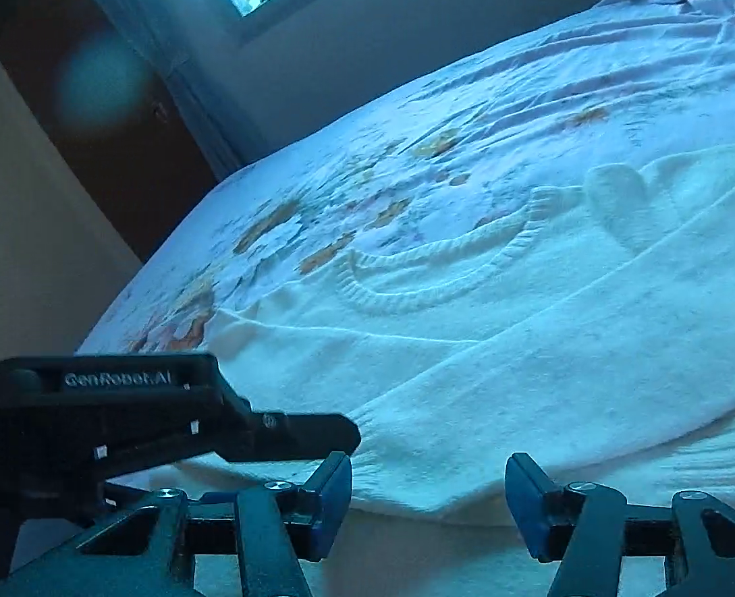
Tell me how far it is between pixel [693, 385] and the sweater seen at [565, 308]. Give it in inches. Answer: Roughly 3.3 in.
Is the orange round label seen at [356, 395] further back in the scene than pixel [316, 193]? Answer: I'd need a view that shows the orange round label, and this one doesn't.
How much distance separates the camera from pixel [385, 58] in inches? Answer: 67.4 in, roughly.
